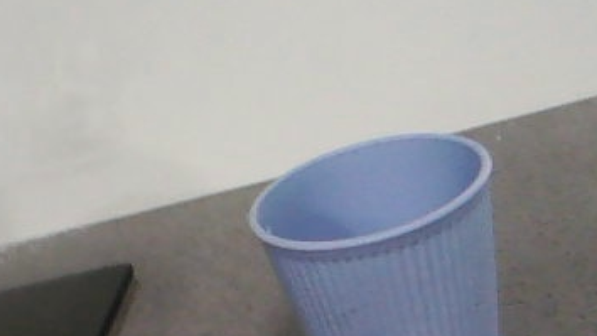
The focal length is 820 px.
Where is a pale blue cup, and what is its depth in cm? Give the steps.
Position in the image: (395, 303)
Endpoints: (295, 311), (497, 300)
Apparent span = √((497 − 295)² + (311 − 300)²) = 202 px
Physical span ≈ 6.7 cm
Depth = focal length × physical span / apparent span = 820 × 6.7 / 202 = 27.2 cm
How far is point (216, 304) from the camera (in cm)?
46.0
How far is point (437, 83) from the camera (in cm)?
57.1
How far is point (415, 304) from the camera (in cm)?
25.3
